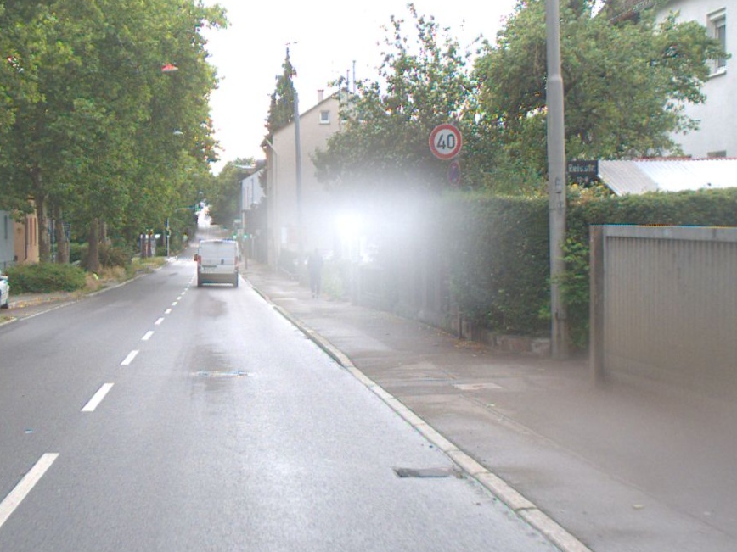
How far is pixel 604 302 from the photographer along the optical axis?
1605 cm

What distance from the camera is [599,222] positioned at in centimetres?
1923

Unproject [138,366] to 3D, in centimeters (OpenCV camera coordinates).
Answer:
(-331, 125, 1955)

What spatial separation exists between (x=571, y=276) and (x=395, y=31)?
14797 mm

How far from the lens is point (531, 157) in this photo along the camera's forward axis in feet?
88.5

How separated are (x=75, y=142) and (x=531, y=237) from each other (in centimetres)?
3189

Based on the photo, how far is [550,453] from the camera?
1084 centimetres

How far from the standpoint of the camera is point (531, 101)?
27497 millimetres

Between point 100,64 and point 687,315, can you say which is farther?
point 100,64

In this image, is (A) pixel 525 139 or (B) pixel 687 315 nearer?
(B) pixel 687 315

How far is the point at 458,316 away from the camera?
25.5 metres

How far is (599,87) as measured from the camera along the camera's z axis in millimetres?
23964

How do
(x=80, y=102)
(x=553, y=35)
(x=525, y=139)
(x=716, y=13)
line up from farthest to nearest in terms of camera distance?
(x=80, y=102)
(x=716, y=13)
(x=525, y=139)
(x=553, y=35)

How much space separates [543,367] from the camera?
731 inches

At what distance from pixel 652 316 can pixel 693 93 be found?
547 inches

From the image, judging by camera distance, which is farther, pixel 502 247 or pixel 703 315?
pixel 502 247

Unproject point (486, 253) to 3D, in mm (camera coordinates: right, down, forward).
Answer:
(1792, -336, 21199)

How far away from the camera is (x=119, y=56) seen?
49651 millimetres

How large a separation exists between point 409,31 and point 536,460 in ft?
75.7

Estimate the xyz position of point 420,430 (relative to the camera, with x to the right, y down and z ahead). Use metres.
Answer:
(0.48, 1.36, 12.77)

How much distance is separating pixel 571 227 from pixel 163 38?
32.9 meters

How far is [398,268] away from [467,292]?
10.9 m

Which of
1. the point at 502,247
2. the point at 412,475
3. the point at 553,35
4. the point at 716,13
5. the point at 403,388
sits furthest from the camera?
the point at 716,13
